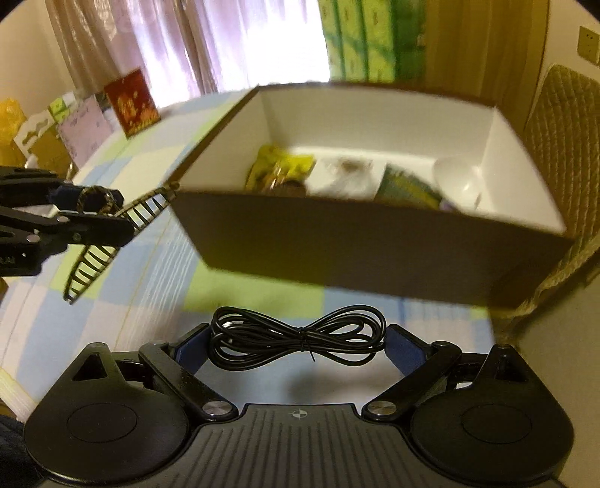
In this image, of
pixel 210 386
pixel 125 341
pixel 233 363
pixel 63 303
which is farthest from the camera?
pixel 63 303

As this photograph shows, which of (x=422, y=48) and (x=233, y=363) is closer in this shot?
(x=233, y=363)

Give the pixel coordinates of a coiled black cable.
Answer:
[297,338]

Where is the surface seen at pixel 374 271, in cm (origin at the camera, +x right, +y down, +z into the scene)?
(6.2, 0.9, 22.8)

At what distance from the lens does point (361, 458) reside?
0.042 metres

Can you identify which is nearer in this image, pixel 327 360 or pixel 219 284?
pixel 327 360

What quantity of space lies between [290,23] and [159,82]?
83.3 centimetres

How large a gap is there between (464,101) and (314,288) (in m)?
0.315

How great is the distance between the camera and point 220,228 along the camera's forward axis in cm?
23.4

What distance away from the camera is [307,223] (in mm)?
200

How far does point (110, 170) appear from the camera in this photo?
505mm

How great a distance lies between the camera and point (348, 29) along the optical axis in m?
0.432

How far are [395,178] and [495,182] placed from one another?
14.7cm

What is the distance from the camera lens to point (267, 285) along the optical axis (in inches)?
11.19

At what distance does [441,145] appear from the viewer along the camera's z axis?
1.142 feet

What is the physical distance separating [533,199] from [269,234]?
0.256 m

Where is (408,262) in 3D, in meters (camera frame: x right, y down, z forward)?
(0.085, 0.001, 0.208)

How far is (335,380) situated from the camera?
220mm
